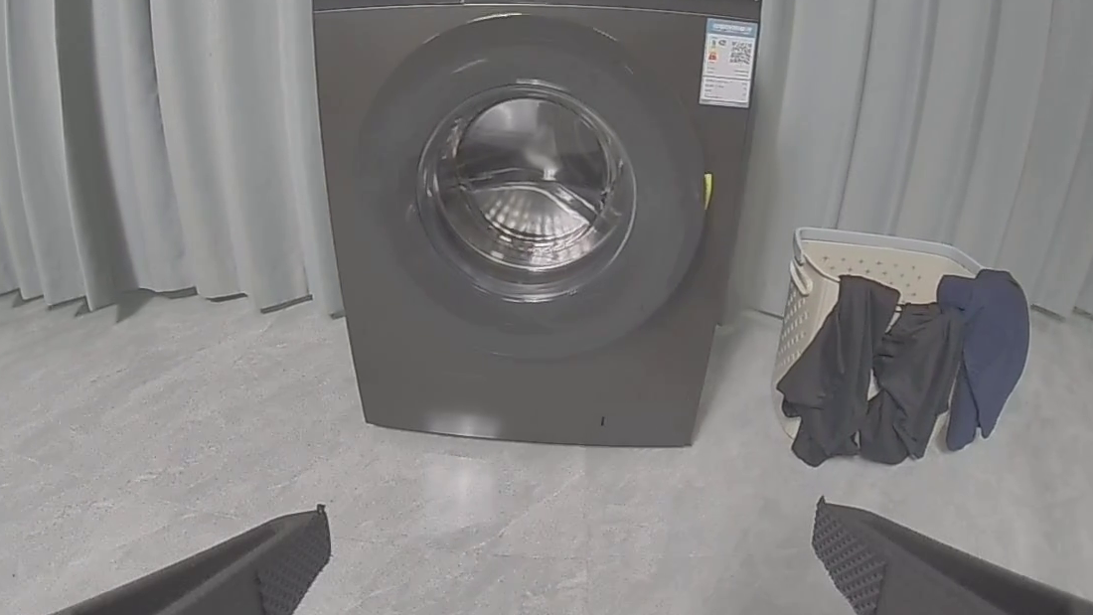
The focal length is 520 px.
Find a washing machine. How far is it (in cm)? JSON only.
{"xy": [532, 79], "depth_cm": 62.6}
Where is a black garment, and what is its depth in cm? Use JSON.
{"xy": [823, 386], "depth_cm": 77.7}
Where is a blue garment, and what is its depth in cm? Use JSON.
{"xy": [989, 302], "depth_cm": 70.9}
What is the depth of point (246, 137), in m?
1.109
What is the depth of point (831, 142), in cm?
110.7
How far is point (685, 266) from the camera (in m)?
0.687
